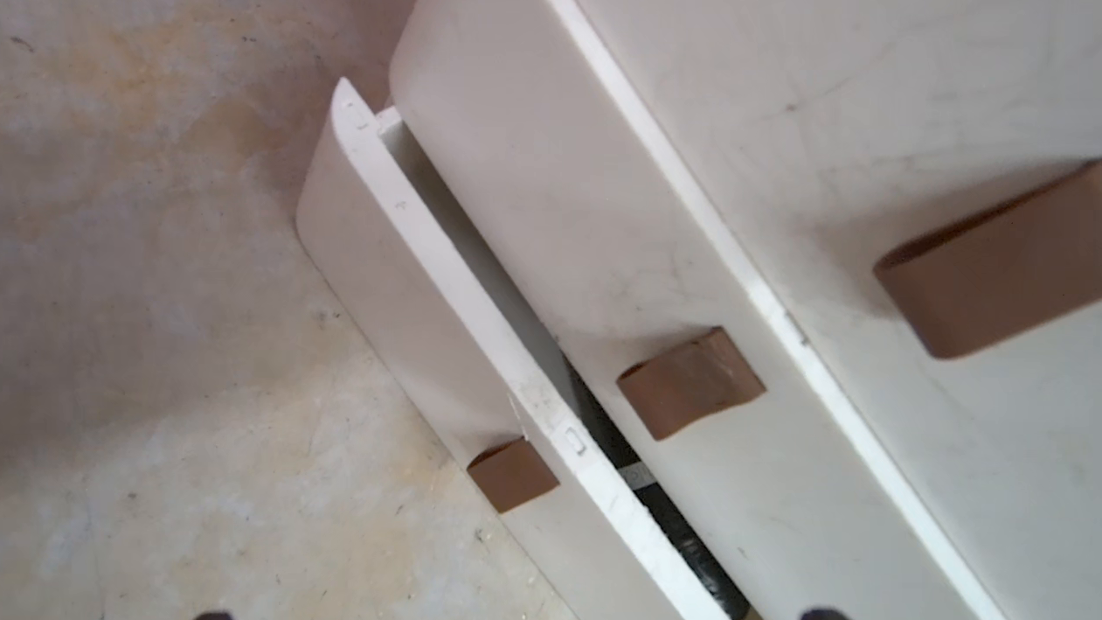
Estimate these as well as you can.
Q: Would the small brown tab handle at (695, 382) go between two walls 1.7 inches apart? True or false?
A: True
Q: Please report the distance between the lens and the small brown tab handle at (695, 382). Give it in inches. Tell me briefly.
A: Around 6.3 inches.
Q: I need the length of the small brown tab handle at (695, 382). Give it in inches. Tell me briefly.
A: 1.4 inches end to end.
